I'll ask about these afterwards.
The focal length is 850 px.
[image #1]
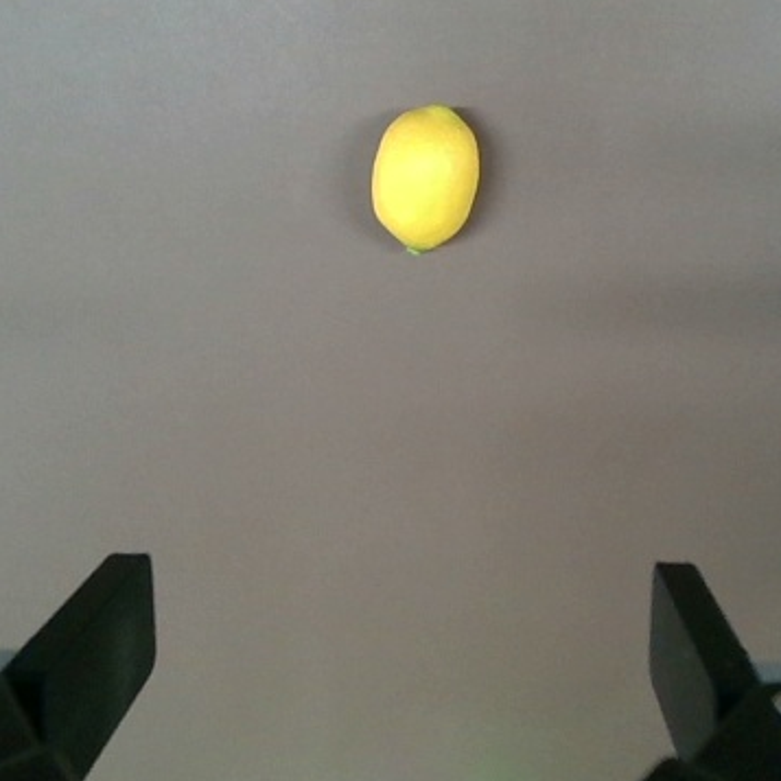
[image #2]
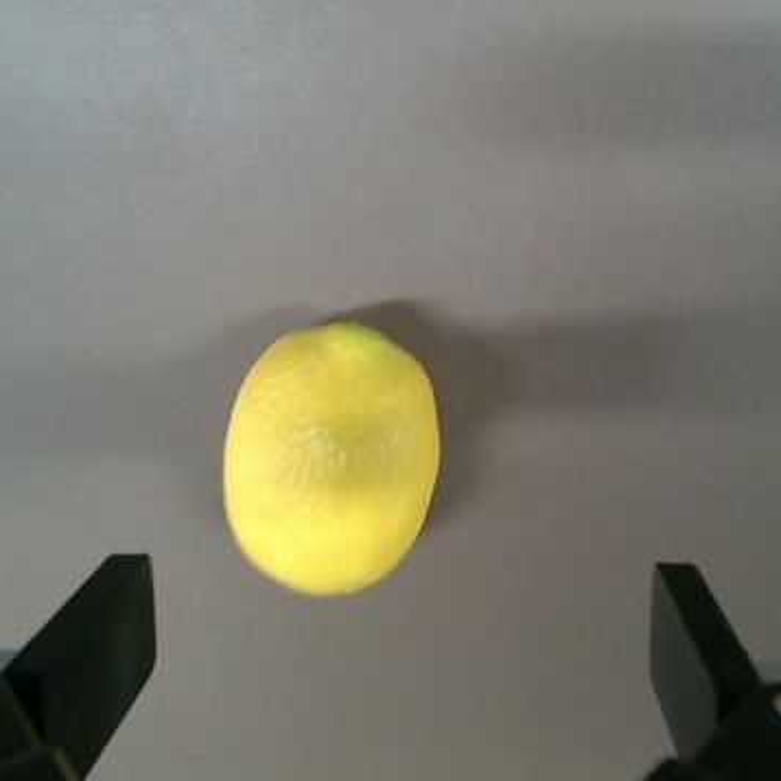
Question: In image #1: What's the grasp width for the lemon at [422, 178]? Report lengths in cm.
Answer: approx. 6.3 cm

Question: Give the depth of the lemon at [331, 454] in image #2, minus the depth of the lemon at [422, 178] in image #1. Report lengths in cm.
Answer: -26.0 cm

